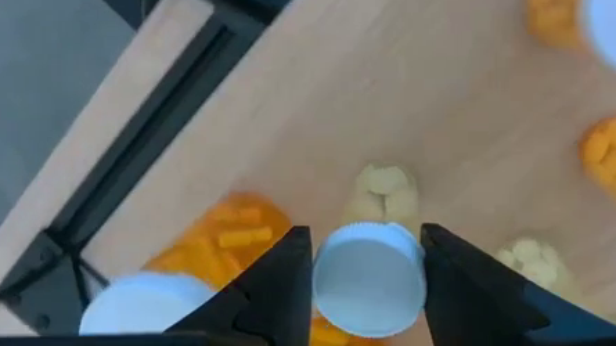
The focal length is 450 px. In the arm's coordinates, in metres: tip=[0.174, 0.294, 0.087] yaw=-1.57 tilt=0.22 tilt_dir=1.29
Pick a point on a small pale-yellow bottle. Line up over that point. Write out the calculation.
Small pale-yellow bottle: pixel (385, 193)
Where the gripper would land: (362, 247)
Error right in the picture ≈ 0.002 m
Error up in the picture ≈ -0.002 m
Picture right, in the arm's axes = (cos(yaw), sin(yaw)) = (cos(-1.57), sin(-1.57)) = (0.001, -1.000)
Picture up, in the arm's axes = (-sin(yaw), cos(yaw)) = (1.000, 0.001)
Move = error right × picture right + error up × picture up = 0.002 × (0.001, -1.000) + (-0.002) × (1.000, 0.001) = (-0.002, -0.002) m
Target = tip + move = (0.174, 0.294) + (-0.002, -0.002) = (0.172, 0.292) m
Distance to move = √((-0.002)² + (-0.002)²) = 0.003 m
Lined up already (within 0.02 m)? 0.003 < 0.02, so yes
